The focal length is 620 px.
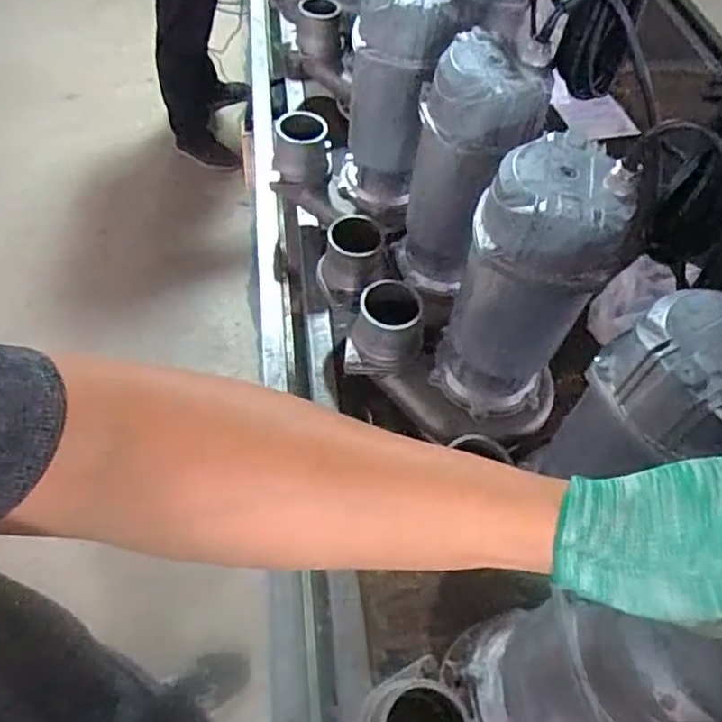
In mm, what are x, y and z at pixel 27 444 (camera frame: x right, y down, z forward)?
(-154, 39, 288)

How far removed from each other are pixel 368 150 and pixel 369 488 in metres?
0.635

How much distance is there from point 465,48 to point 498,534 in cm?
54.1

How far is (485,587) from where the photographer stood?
27.18 inches

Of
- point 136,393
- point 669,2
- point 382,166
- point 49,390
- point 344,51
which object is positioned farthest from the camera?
point 344,51

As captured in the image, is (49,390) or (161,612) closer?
(49,390)

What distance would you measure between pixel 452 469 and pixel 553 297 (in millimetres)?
291

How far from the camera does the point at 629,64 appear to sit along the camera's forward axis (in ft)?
2.174

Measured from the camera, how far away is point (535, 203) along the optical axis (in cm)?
50.1

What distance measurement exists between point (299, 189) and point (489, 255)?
0.434 m

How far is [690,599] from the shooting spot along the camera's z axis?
26.9 centimetres

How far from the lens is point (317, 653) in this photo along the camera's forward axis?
0.650m

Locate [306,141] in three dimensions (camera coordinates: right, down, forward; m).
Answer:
(-0.076, -0.310, 0.866)

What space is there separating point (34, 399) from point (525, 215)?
0.386m

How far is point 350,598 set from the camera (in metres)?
0.674

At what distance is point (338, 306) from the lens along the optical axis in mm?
844

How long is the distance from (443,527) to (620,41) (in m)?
0.585

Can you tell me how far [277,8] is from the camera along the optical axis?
4.100 ft

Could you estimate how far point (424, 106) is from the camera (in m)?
0.661

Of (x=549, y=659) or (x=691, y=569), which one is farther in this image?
(x=549, y=659)

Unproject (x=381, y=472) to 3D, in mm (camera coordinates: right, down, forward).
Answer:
(10, 55, 312)

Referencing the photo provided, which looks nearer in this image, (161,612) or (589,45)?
(589,45)

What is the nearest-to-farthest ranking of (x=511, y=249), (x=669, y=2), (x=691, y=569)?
(x=691, y=569) → (x=511, y=249) → (x=669, y=2)
